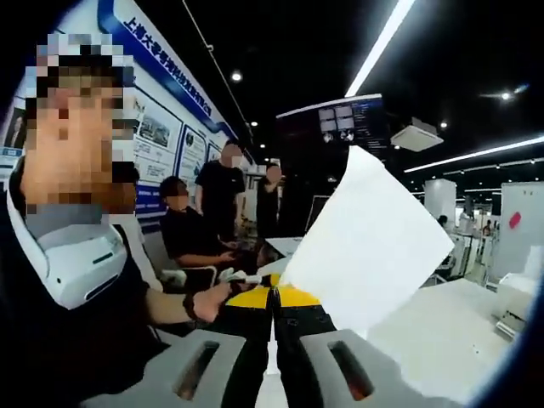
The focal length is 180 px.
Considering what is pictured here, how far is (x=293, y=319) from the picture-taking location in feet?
0.236

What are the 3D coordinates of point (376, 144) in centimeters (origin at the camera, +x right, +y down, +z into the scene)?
(43.5, -26.1, 63.0)

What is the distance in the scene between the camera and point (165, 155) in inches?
58.53

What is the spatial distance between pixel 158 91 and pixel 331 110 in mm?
1513

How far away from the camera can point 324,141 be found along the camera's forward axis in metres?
0.791

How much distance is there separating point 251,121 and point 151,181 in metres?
3.037

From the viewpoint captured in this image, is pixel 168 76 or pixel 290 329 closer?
pixel 290 329

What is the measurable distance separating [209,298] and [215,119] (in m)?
2.868

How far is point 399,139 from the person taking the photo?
8.706 feet

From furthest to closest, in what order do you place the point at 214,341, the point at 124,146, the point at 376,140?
1. the point at 124,146
2. the point at 376,140
3. the point at 214,341

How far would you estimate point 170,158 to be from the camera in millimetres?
1585

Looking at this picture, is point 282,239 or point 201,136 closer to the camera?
point 282,239

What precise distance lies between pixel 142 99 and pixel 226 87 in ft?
5.666

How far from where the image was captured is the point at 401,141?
267.8cm

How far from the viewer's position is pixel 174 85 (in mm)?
1320

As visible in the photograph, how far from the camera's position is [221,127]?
2857mm

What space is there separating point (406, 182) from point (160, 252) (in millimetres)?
6327

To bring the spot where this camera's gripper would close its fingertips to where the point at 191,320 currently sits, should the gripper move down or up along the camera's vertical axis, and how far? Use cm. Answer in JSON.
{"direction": "down", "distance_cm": 20.0}

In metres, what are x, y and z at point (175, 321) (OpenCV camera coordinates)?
(-0.231, 0.275, 0.311)

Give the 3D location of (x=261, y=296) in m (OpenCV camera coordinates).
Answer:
(-0.007, 0.054, 0.097)

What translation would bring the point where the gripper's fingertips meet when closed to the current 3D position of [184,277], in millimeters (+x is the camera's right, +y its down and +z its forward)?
(-546, 381, 804)

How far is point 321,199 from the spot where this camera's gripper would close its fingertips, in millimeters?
849

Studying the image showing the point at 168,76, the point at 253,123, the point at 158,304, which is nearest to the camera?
the point at 158,304

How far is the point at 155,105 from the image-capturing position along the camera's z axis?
3.812ft

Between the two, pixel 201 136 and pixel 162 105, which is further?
pixel 201 136

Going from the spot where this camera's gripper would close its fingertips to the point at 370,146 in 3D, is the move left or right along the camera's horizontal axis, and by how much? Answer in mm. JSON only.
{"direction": "right", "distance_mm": 404}

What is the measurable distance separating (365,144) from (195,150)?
2076mm
